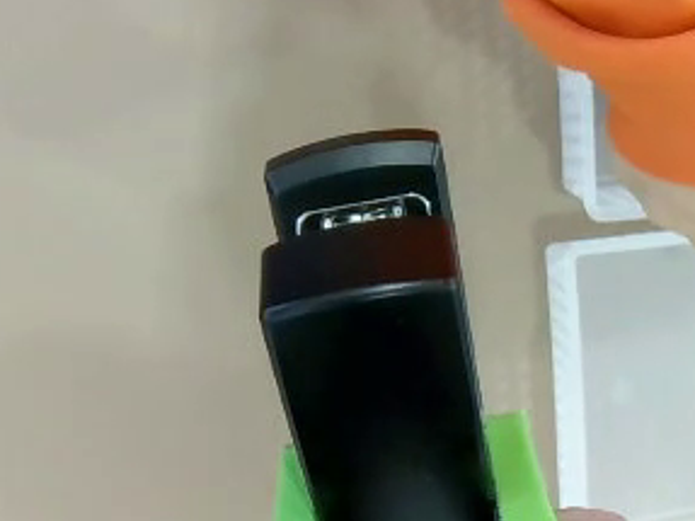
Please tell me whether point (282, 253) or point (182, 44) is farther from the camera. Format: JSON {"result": "point (182, 44)"}
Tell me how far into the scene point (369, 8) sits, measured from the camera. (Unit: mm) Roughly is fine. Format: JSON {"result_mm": 473}
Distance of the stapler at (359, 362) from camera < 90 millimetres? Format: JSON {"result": false}
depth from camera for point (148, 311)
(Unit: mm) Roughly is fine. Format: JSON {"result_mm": 491}
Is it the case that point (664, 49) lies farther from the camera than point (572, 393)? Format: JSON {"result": false}
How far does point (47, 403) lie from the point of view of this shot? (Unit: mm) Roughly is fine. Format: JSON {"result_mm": 496}
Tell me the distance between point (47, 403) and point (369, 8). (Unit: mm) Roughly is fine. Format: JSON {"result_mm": 294}
